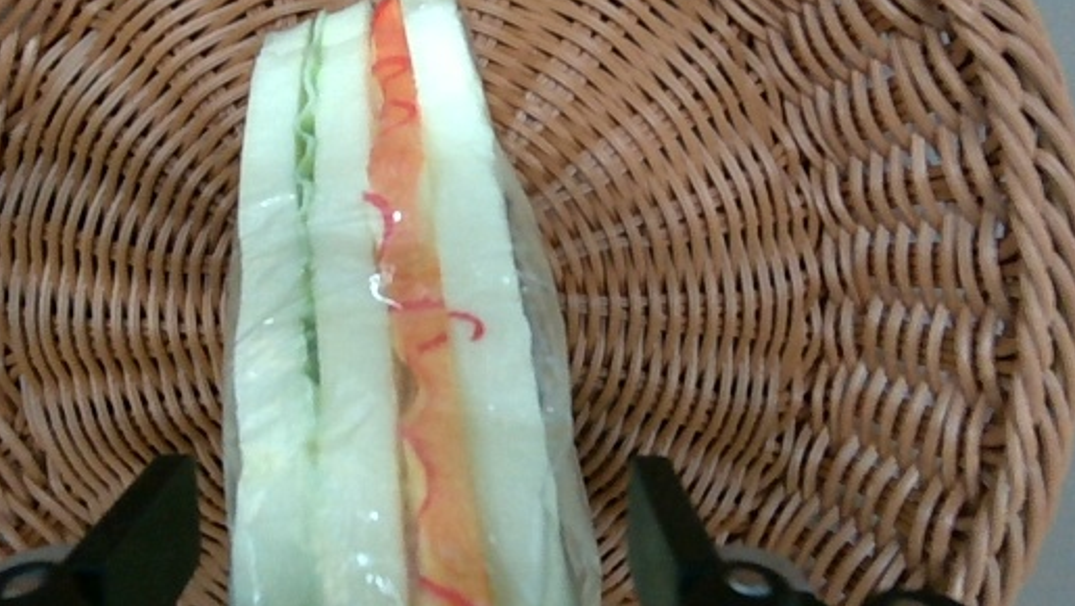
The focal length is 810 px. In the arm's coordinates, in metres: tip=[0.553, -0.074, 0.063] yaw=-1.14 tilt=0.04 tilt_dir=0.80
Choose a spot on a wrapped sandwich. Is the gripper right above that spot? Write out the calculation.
Wrapped sandwich: pixel (401, 398)
Going straight down, the gripper lands at: (419, 477)
Error right in the image ≈ 0.000 m
Error up in the image ≈ 0.030 m
Image right, in the arm's axes = (cos(yaw), sin(yaw)) = (cos(-1.14), sin(-1.14)) = (0.418, -0.909)
Image up, in the arm's axes = (-sin(yaw), cos(yaw)) = (0.909, 0.418)
Move = error right × image right + error up × image up = 0.000 × (0.418, -0.909) + 0.030 × (0.909, 0.418) = (0.027, 0.013) m
Goal = tip + move = (0.553, -0.074) + (0.027, 0.013) = (0.580, -0.061) m
Length of the move = √(0.027² + 0.013²) = 0.030 m
Lined up (within 0.02 m)? 0.030 ≥ 0.02, so no
